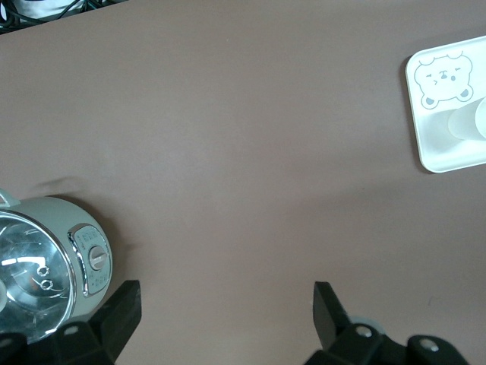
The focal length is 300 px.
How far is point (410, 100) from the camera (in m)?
0.53
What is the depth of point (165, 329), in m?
0.59
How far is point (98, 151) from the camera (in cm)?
56.5
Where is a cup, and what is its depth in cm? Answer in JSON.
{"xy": [466, 123], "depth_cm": 49.1}
